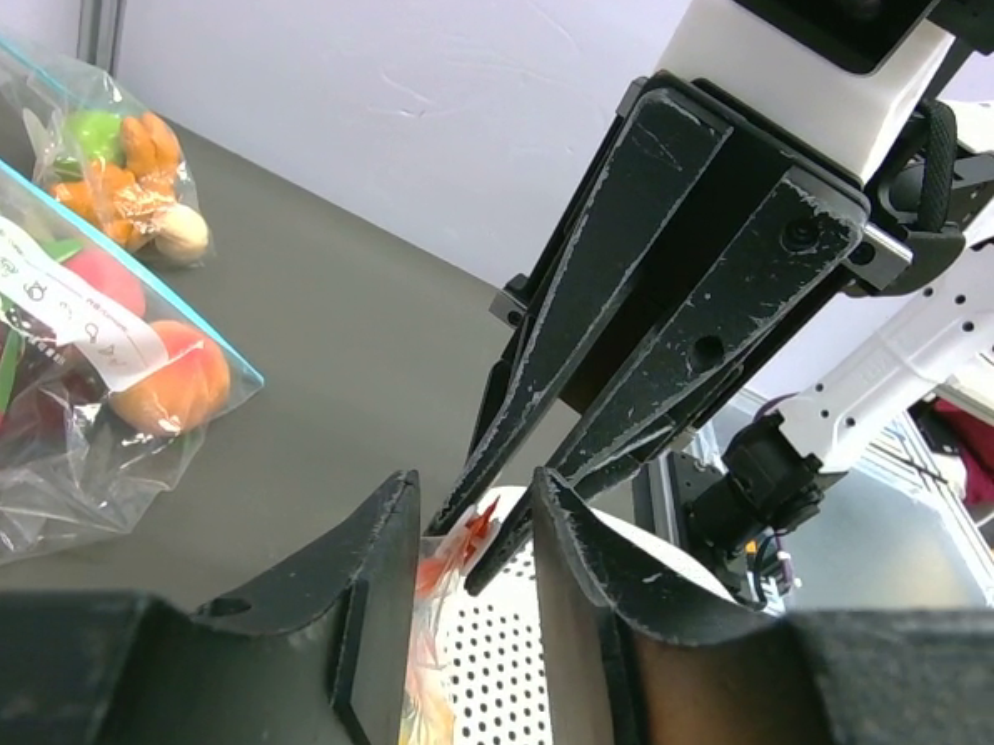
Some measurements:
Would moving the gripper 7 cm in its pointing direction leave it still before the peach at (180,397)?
yes
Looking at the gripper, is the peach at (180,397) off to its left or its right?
left
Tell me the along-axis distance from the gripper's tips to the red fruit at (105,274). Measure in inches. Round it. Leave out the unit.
9
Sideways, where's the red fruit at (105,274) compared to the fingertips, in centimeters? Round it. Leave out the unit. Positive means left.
22
